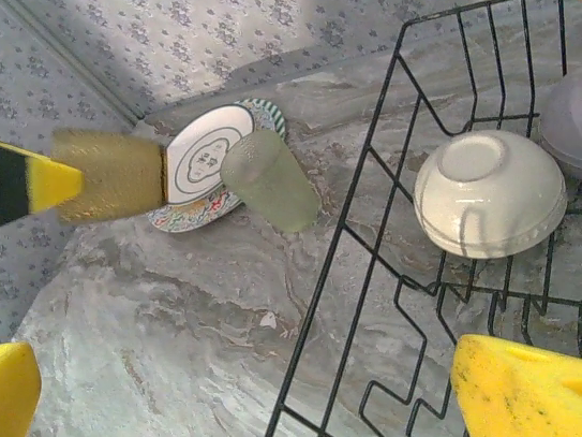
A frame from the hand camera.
[request] what sideways direction should the cream bowl near 490,198 move in to be centred in the image horizontally?
[reply] Left
[request] Can you tell me if the cup near 262,171 is right or left of the cream bowl near 490,198 in this shot?
[reply] Left
[request] With a forward move of 52 cm, do the fingertips end up beyond where they'd be level with the cup near 262,171?
[reply] Yes
